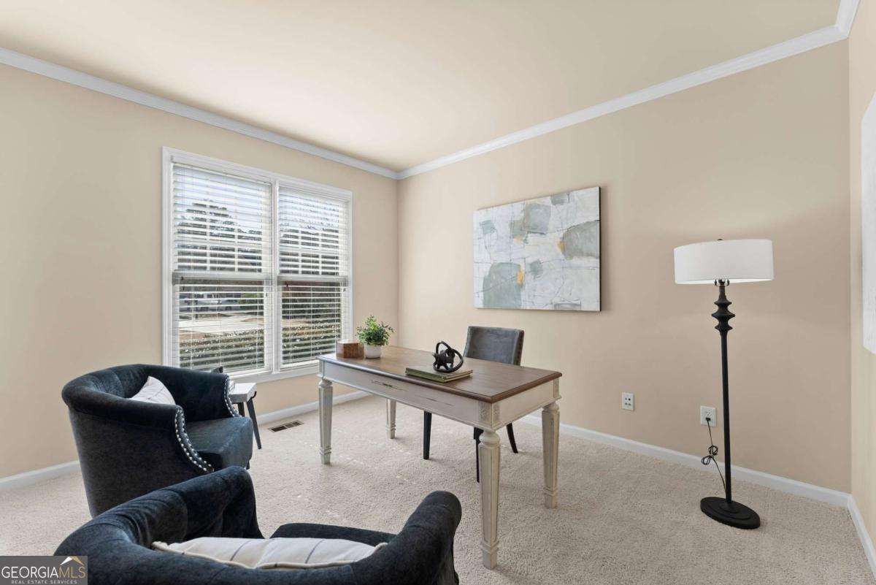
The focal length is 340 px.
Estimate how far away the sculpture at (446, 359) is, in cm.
193.0
